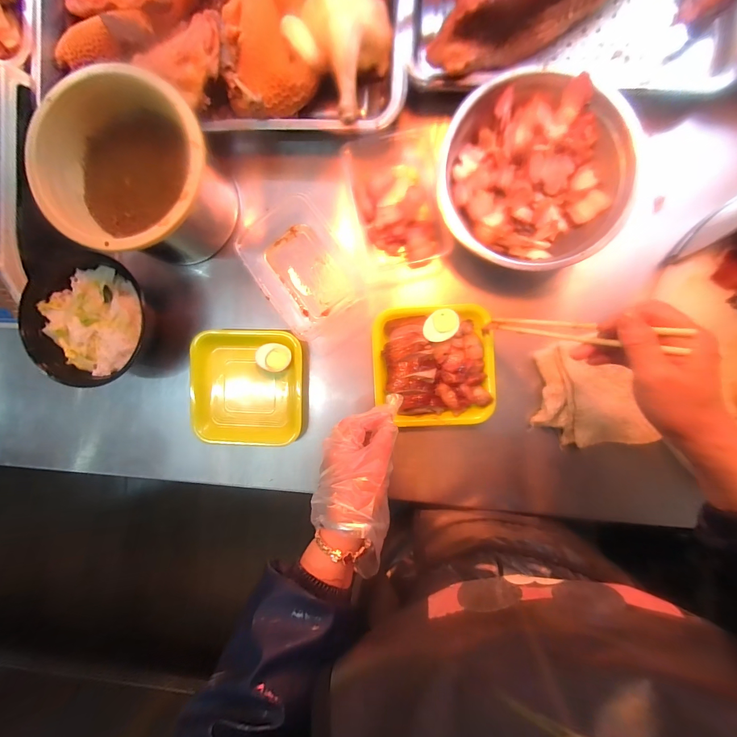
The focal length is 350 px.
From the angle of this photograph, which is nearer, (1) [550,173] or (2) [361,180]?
(1) [550,173]

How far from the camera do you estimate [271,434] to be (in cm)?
50.8

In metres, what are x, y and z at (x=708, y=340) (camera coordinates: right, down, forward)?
(0.241, -0.020, 0.238)

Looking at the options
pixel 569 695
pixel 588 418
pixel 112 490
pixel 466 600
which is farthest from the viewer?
pixel 112 490

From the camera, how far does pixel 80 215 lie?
16.36 inches

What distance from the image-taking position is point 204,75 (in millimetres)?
410

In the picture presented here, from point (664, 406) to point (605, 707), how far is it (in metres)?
0.193

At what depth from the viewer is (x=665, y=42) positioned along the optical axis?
41.1 cm

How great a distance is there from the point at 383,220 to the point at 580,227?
0.824ft

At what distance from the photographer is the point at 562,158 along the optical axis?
1.333ft

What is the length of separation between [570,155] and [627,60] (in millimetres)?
134

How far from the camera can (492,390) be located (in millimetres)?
443

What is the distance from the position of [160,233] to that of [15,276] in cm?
26.5

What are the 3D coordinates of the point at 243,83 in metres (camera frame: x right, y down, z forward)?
(-0.154, -0.353, 0.431)

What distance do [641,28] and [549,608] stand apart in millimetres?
633

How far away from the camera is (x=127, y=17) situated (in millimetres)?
452

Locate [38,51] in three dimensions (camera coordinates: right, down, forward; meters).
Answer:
(-0.442, -0.426, 0.474)

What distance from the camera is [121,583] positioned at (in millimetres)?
1768

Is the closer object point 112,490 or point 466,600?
point 466,600

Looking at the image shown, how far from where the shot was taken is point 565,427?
1.438ft

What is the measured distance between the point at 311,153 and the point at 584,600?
576 mm

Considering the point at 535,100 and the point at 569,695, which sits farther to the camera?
the point at 535,100

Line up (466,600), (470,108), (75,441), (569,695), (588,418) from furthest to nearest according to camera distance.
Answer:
(75,441) → (588,418) → (470,108) → (466,600) → (569,695)
